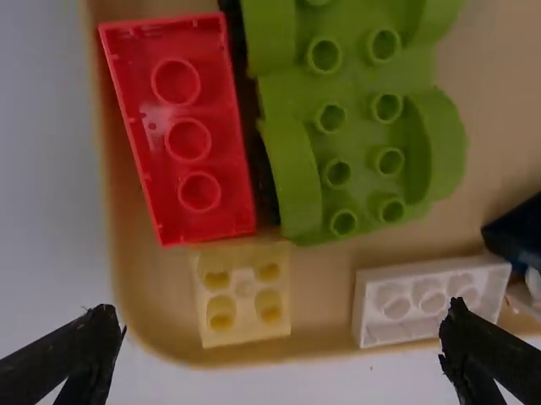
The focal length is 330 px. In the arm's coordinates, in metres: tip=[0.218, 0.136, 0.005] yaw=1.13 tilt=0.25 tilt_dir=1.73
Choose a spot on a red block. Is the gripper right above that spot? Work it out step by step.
Red block: pixel (182, 126)
Where the gripper would land: (267, 290)
Error right in the picture ≈ -0.023 m
Error up in the picture ≈ 0.054 m
Picture right, in the arm's axes = (cos(yaw), sin(yaw)) = (cos(1.13), sin(1.13)) = (0.427, 0.904)
Picture up, in the arm's axes = (-sin(yaw), cos(yaw)) = (-0.904, 0.427)
Move = error right × picture right + error up × picture up = -0.023 × (0.427, 0.904) + 0.054 × (-0.904, 0.427) = (-0.059, 0.002) m
New position = tip + move = (0.218, 0.136) + (-0.059, 0.002) = (0.159, 0.138) m
Distance to move = √((-0.059)² + 0.002²) = 0.059 m
Lined up (within 0.02 m)? 0.059 ≥ 0.02, so no
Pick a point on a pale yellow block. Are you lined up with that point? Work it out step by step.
Pale yellow block: pixel (243, 294)
Where the gripper would land: (267, 290)
Error right in the picture ≈ -0.007 m
Error up in the picture ≈ -0.001 m
Picture right, in the arm's axes = (cos(yaw), sin(yaw)) = (cos(1.13), sin(1.13)) = (0.427, 0.904)
Picture up, in the arm's axes = (-sin(yaw), cos(yaw)) = (-0.904, 0.427)
Move = error right × picture right + error up × picture up = -0.007 × (0.427, 0.904) + (-0.001) × (-0.904, 0.427) = (-0.002, -0.007) m
New position = tip + move = (0.218, 0.136) + (-0.002, -0.007) = (0.216, 0.129) m
Distance to move = √((-0.002)² + (-0.007)²) = 0.007 m
Lined up (within 0.02 m)? 0.007 < 0.02, so yes
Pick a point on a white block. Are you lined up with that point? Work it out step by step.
White block: pixel (423, 297)
Where the gripper would land: (267, 290)
Error right in the picture ≈ 0.068 m
Error up in the picture ≈ -0.018 m
Picture right, in the arm's axes = (cos(yaw), sin(yaw)) = (cos(1.13), sin(1.13)) = (0.427, 0.904)
Picture up, in the arm's axes = (-sin(yaw), cos(yaw)) = (-0.904, 0.427)
Move = error right × picture right + error up × picture up = 0.068 × (0.427, 0.904) + (-0.018) × (-0.904, 0.427) = (0.045, 0.054) m
New position = tip + move = (0.218, 0.136) + (0.045, 0.054) = (0.263, 0.190) m
Distance to move = √(0.045² + 0.054²) = 0.070 m
Lined up (within 0.02 m)? 0.070 ≥ 0.02, so no
